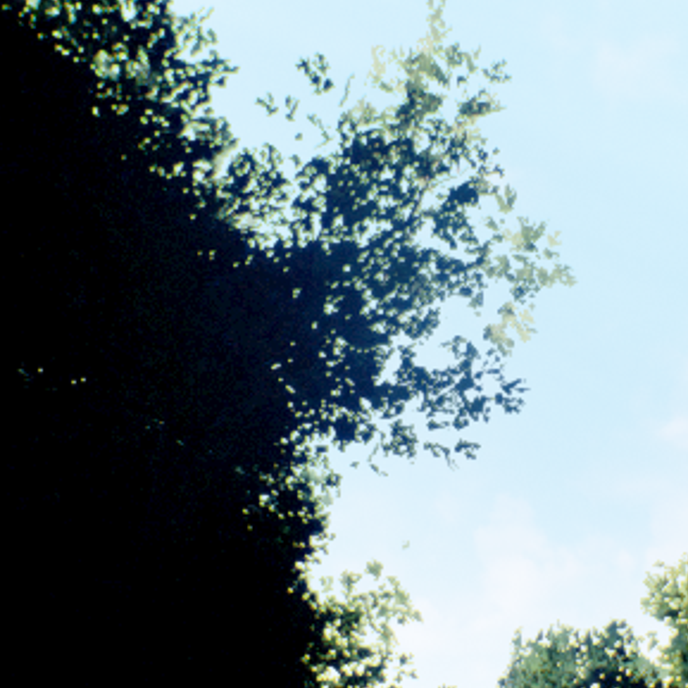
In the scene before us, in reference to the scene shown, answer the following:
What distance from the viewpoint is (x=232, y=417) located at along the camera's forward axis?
17.9 meters

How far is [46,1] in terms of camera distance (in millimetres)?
23478

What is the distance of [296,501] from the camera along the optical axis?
119 ft

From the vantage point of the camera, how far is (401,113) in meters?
18.1

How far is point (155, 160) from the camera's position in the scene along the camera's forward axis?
71.2ft

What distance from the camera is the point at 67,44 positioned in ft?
76.5

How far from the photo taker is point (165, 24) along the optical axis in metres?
25.5

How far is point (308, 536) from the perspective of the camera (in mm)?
36773

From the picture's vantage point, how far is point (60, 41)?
23.4 m
